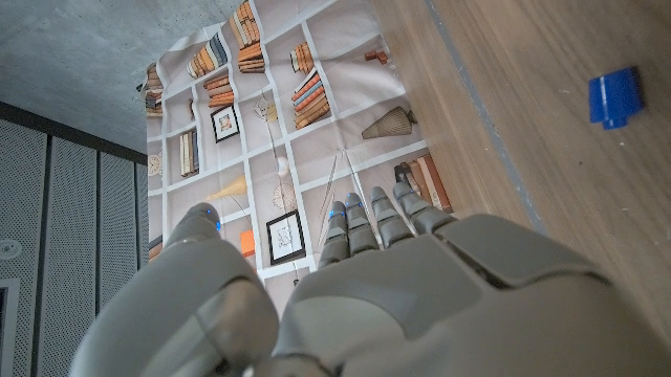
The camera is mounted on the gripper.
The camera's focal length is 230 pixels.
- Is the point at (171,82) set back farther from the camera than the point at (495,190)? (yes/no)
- yes
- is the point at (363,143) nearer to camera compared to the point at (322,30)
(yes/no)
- yes
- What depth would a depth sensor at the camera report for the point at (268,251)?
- 23.7 inches
